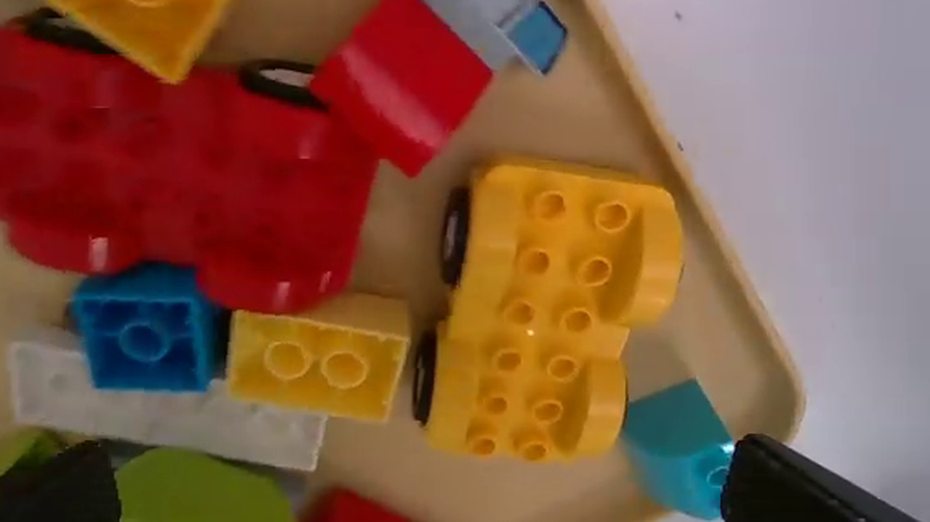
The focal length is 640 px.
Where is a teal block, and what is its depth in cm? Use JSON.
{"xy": [677, 449], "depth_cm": 20.5}
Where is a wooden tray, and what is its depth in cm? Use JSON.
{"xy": [586, 90], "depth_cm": 17.6}
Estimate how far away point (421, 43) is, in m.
0.152
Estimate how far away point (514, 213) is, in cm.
17.1
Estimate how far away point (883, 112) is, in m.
0.183
